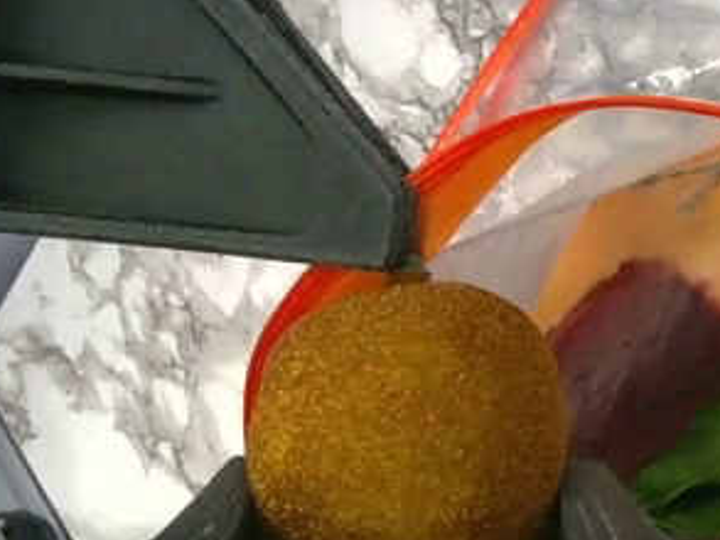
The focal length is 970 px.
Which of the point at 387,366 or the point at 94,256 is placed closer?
the point at 387,366

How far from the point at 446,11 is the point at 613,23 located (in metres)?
0.102

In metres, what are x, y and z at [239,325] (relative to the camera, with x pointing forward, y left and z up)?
(0.542, 0.065, -0.031)

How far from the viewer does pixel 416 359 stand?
0.410 ft

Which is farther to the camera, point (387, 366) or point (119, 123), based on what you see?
point (119, 123)

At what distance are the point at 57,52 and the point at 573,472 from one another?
102 mm

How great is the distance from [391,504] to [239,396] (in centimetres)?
41.5

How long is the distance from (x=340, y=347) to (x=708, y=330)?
127 mm

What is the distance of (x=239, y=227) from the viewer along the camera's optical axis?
5.89 inches

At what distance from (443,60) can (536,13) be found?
2.20 inches

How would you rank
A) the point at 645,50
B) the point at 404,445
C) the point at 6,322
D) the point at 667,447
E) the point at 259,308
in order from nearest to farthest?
1. the point at 404,445
2. the point at 667,447
3. the point at 645,50
4. the point at 259,308
5. the point at 6,322

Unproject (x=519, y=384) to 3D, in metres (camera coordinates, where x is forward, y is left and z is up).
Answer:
(0.127, -0.021, -0.015)

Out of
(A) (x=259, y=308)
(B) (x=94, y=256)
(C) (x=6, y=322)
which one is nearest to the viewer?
(A) (x=259, y=308)

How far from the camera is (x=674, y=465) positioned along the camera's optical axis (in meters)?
0.239

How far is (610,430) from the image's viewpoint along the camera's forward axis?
0.782 feet

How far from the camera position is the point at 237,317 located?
54.6cm

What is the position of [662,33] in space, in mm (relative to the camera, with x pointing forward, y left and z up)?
(415, -130, 102)

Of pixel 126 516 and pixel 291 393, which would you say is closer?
pixel 291 393

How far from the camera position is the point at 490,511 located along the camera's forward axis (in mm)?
119

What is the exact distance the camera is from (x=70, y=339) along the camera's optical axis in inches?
25.53

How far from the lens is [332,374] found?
126mm

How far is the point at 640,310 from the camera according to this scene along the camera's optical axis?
9.17 inches

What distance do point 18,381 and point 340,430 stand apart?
601 millimetres
